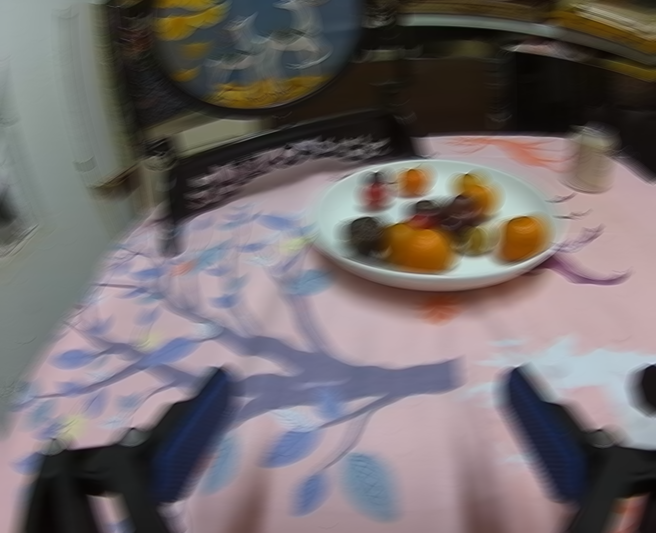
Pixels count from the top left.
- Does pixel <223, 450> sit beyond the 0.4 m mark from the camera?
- no
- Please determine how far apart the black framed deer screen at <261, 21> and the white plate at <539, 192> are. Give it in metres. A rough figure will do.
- I'd say 0.40 m.
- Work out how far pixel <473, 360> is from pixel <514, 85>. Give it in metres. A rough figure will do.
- Close to 1.08 m.
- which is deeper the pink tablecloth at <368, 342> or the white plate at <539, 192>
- the white plate
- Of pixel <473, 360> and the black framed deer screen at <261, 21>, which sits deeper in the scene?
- I'd go with the black framed deer screen at <261, 21>.
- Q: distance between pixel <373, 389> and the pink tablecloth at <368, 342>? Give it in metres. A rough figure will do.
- I'd say 0.04 m.
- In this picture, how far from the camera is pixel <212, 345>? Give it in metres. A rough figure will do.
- Pixel <212, 345> sits about 0.25 m away.
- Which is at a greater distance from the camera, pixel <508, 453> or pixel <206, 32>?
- That would be pixel <206, 32>.
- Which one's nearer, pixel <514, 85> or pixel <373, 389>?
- Pixel <373, 389>.
